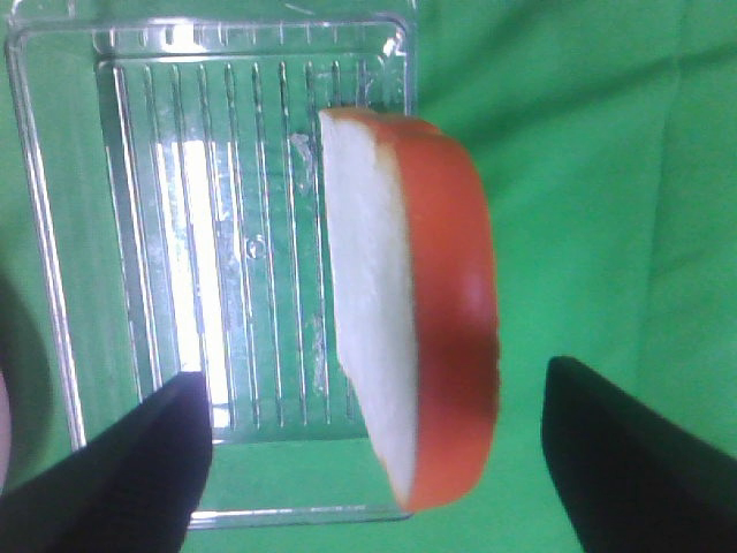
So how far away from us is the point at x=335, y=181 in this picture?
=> Somewhere near 8.4in.
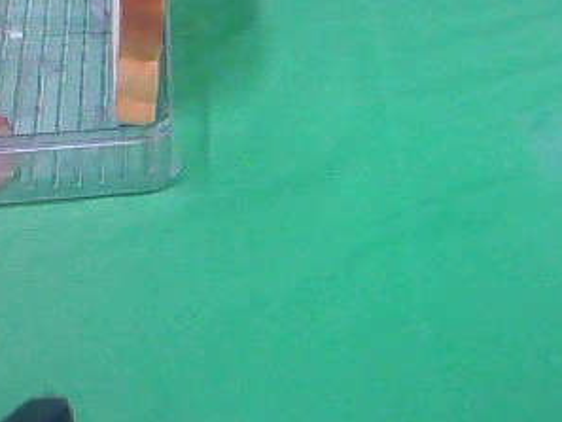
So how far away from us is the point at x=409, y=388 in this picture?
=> Somewhere near 15.0in.
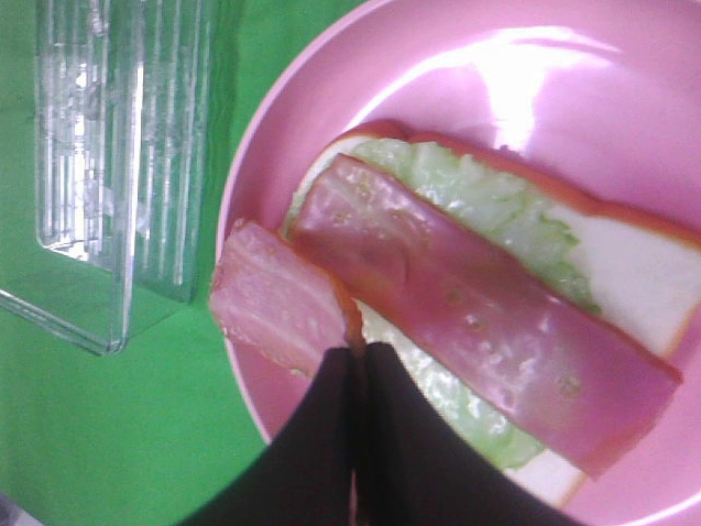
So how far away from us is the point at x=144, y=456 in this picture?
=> Somewhere near 12.4in.
